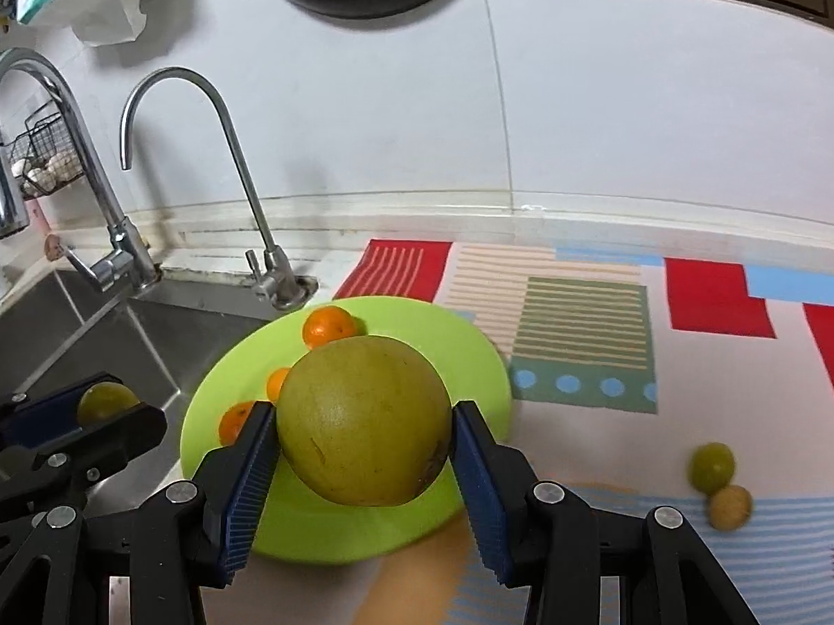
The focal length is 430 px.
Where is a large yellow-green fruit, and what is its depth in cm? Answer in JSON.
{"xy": [363, 420], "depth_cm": 9.7}
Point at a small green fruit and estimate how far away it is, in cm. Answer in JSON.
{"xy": [711, 465], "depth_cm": 15.7}
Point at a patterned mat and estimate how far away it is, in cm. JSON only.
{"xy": [704, 345], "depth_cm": 24.5}
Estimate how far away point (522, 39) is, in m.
0.286
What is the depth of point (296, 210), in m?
0.493
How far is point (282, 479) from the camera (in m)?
0.242
